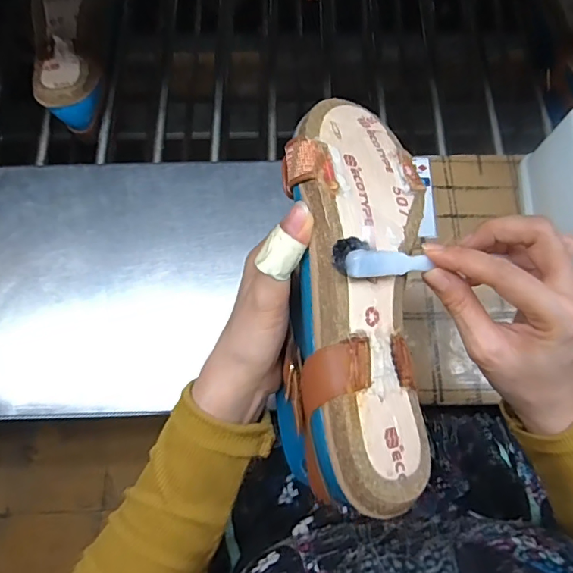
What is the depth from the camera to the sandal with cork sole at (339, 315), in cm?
27.4
